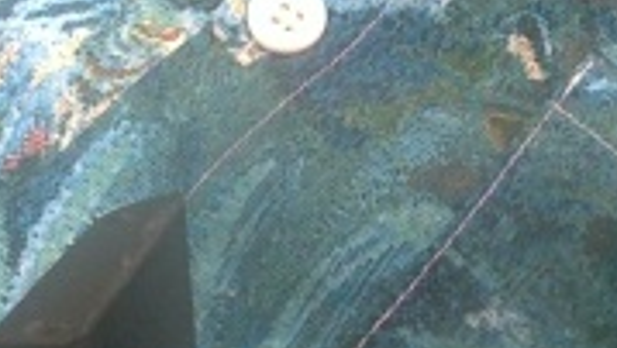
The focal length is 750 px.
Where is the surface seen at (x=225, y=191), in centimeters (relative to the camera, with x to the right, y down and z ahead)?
(-1.2, 0.3, 11.0)

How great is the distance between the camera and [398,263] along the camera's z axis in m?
0.104

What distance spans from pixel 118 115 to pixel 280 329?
43 mm

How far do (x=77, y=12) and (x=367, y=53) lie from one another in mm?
48

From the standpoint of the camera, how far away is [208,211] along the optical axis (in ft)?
0.357

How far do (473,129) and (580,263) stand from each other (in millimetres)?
26

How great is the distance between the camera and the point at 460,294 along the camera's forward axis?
0.331 feet

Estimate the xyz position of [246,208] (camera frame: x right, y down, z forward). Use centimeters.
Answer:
(-0.9, 0.5, 10.9)

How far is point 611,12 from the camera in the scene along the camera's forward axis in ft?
0.387

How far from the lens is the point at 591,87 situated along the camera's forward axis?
0.370 feet

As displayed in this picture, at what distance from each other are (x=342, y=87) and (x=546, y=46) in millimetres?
33

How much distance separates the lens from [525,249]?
0.339 feet

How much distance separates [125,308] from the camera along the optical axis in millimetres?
73

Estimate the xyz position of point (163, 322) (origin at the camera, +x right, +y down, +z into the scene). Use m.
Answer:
(-0.015, 0.016, 0.080)

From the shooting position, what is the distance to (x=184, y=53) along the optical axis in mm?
121

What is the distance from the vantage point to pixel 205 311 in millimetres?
103

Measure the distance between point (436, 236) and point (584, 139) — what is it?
0.090 ft
